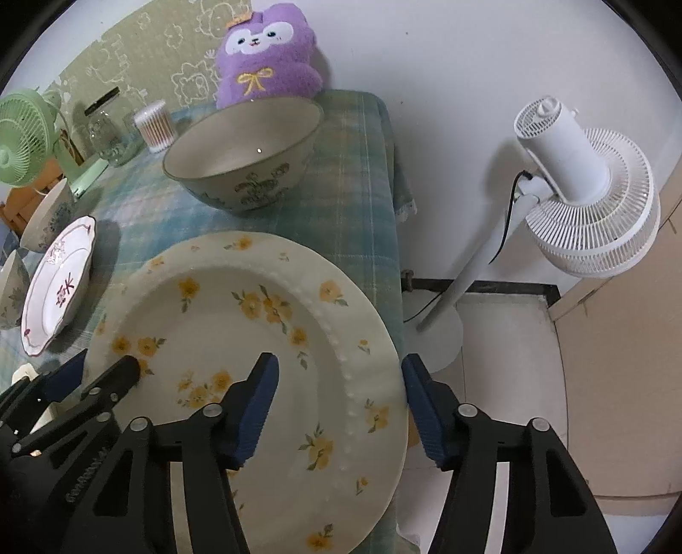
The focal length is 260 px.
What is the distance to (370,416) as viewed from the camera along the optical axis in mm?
103

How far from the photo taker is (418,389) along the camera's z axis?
0.10 meters

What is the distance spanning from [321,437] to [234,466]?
58 millimetres

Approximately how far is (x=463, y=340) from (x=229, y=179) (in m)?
0.94

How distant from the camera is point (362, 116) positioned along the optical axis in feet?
0.93

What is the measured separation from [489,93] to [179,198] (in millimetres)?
501

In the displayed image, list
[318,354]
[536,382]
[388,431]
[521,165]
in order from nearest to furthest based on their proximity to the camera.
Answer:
[388,431], [318,354], [521,165], [536,382]

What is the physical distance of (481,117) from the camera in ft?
1.15

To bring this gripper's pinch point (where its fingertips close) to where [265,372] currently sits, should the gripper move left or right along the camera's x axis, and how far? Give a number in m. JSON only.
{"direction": "left", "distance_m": 0.031}

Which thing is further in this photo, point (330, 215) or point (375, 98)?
point (375, 98)

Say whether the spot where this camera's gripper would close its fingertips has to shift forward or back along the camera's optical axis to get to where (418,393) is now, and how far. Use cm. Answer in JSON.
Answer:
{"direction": "back", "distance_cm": 3.6}

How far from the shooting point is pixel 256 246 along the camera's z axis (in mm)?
146

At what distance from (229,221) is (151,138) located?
0.27 metres

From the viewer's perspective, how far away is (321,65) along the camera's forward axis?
0.30 m

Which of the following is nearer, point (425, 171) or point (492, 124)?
point (492, 124)

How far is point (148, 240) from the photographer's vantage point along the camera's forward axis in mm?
203

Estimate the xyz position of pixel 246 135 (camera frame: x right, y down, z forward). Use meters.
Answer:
(-0.083, -0.140, 0.195)

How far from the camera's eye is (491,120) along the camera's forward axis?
13.82 inches

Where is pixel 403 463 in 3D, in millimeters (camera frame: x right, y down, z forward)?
(27, 72, 91)

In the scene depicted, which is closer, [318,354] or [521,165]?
[318,354]

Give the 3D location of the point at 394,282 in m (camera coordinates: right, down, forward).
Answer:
(0.037, -0.006, 0.173)

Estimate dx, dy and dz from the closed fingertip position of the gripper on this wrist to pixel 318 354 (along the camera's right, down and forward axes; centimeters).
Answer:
(-1.1, -0.5, -0.2)

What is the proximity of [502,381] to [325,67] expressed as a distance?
3.455ft

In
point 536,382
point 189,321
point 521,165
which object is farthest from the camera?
point 536,382

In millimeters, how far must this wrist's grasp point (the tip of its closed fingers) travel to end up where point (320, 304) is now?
32

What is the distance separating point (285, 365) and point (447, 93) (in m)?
0.47

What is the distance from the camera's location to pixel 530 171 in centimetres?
29.4
